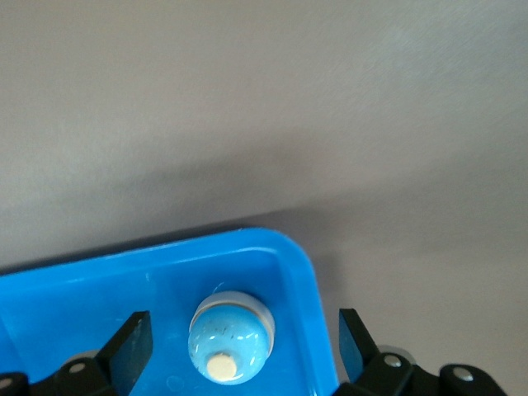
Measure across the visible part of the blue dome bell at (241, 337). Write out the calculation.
Actual size: about 6.1 cm
Endpoints: (188, 337), (274, 337)
Size in pixels = 274 - 188 = 86 px
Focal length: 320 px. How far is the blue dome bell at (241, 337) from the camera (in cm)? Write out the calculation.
Distance from the camera = focal length * actual size / size in pixels = 320 * 6.1 / 86 = 22.7 cm
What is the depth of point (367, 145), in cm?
20.6
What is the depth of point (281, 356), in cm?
25.1
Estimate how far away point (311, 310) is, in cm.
20.4
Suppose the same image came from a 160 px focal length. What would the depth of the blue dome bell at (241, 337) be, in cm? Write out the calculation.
Distance from the camera = focal length * actual size / size in pixels = 160 * 6.1 / 86 = 11.3 cm
